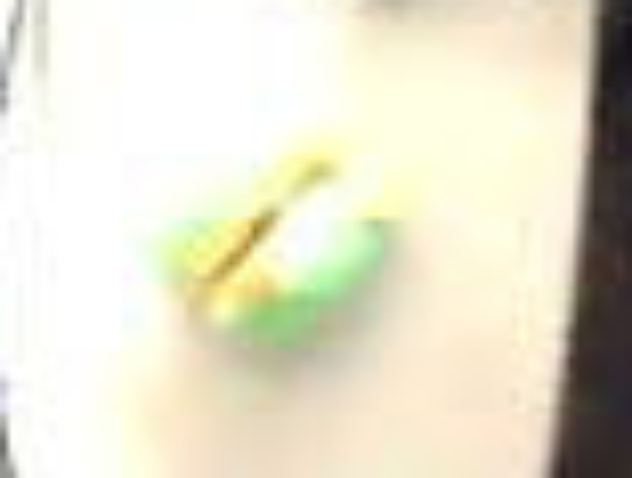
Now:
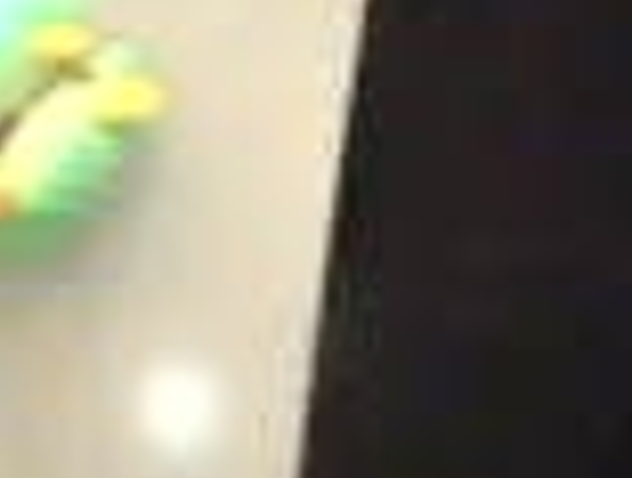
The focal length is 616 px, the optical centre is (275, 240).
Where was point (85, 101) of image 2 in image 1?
[343, 198]
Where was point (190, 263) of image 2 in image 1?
[430, 361]
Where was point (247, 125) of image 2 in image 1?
[483, 232]
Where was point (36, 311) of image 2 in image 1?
[279, 399]
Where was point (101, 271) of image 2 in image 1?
[344, 364]
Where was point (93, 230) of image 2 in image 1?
[338, 326]
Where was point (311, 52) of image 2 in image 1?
[540, 164]
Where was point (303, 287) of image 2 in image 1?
[538, 389]
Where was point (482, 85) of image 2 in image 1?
out of view
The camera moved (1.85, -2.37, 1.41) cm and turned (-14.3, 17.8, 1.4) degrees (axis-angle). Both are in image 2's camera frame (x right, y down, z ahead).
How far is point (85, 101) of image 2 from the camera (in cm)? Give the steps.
In image 1: (343, 198)
Lens distortion: too large to triangulate
Depth: about 19.7 cm
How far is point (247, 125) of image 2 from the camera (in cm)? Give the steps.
In image 1: (483, 232)
Lens distortion: too large to triangulate
Depth: about 25.2 cm
